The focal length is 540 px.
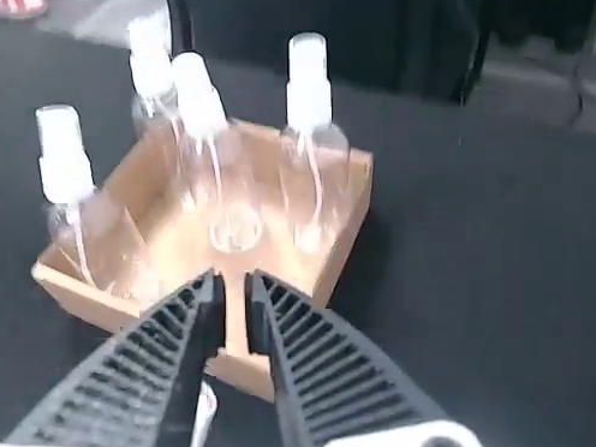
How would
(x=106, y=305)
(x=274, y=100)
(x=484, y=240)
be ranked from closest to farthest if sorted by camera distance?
(x=106, y=305), (x=484, y=240), (x=274, y=100)

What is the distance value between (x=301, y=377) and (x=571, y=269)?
0.929 feet

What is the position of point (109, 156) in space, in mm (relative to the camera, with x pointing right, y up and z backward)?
(-143, 51, -406)

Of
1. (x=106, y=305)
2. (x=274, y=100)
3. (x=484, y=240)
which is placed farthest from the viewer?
(x=274, y=100)

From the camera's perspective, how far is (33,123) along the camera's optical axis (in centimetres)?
43.2

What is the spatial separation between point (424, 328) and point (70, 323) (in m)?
0.21

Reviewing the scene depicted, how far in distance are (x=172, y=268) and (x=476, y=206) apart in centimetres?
20.0

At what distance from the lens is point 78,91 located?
0.45 metres

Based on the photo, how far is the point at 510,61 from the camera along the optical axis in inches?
48.47

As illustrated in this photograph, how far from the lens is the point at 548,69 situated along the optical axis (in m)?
1.22

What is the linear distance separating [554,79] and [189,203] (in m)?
1.08

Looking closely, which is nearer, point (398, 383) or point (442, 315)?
point (398, 383)

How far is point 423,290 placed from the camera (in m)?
0.33

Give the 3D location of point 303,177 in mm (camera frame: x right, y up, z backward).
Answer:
(3, 25, -293)

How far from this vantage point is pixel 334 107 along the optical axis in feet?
1.37

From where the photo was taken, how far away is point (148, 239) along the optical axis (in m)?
0.36

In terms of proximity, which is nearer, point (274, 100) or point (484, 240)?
point (484, 240)

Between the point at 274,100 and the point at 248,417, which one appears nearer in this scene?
the point at 248,417

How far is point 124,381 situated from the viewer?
0.09 m

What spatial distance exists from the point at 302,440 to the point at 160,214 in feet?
0.99

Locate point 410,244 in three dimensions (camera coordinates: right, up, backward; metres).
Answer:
(0.070, -0.013, -0.347)

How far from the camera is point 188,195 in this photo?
1.205 ft

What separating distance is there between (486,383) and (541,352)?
3.6 cm
